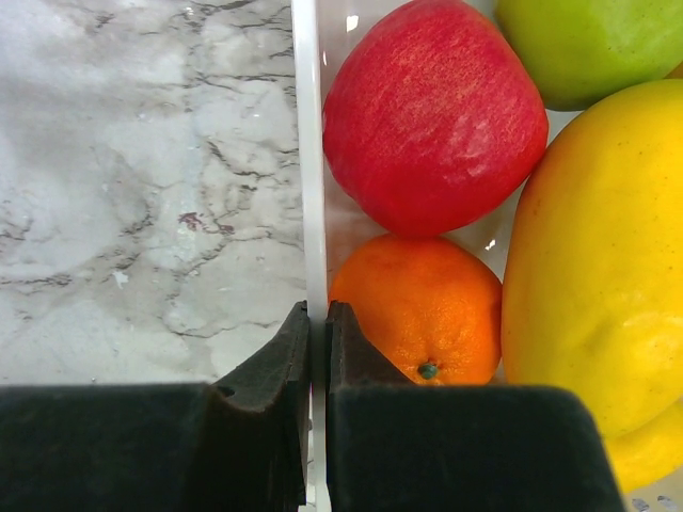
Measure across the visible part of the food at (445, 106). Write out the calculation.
Real span ≈ 6.3 cm
Edge pixels: (351, 196), (509, 47)
Span in pixels = √((509 - 351)² + (196 - 47)²) = 217 px
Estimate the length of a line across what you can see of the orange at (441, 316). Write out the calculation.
Real span ≈ 6.8 cm
Edge pixels: (367, 243), (495, 370)
Span in pixels = √((495 - 367)² + (370 - 243)²) = 180 px
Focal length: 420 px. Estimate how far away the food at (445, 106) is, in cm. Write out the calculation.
Distance from the camera = focal length · real span / span in pixels = 420 · 6.3 / 217 = 12.2 cm
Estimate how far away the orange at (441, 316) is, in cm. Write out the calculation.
Distance from the camera = focal length · real span / span in pixels = 420 · 6.8 / 180 = 15.9 cm
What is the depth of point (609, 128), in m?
0.119
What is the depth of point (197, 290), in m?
0.208
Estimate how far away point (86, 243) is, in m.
0.194
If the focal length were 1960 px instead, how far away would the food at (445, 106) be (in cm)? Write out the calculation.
Distance from the camera = focal length · real span / span in pixels = 1960 · 6.3 / 217 = 56.9 cm
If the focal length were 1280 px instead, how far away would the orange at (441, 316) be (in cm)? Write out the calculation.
Distance from the camera = focal length · real span / span in pixels = 1280 · 6.8 / 180 = 48.4 cm
